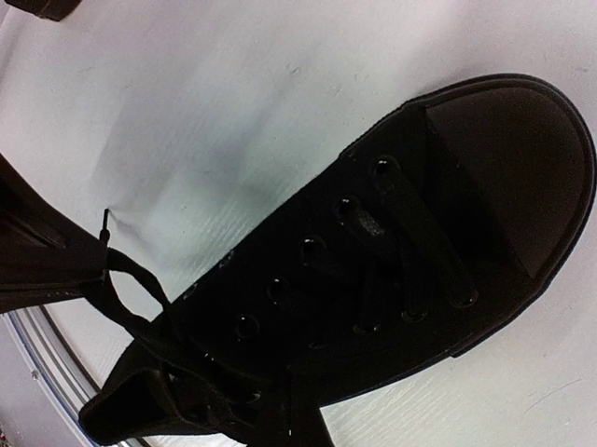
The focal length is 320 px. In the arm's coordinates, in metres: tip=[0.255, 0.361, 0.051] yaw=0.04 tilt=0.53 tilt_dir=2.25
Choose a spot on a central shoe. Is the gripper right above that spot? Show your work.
Central shoe: pixel (442, 223)
Going straight down, the gripper lands at: (307, 371)
Offset right in the picture ~ 0.041 m
Offset up in the picture ~ 0.051 m
Picture right, in the arm's axes = (cos(yaw), sin(yaw)) = (cos(0.04), sin(0.04)) = (0.999, 0.040)
Picture up, in the arm's axes = (-sin(yaw), cos(yaw)) = (-0.040, 0.999)
Move = offset right * picture right + offset up * picture up = 0.041 * (0.999, 0.040) + 0.051 * (-0.040, 0.999) = (0.039, 0.053) m
Target = tip + move = (0.255, 0.361) + (0.039, 0.053) = (0.294, 0.414) m
Length of the move = sqrt(0.039**2 + 0.053**2) = 0.066 m
Lined up (within 0.02 m)? 0.066 >= 0.02, so no
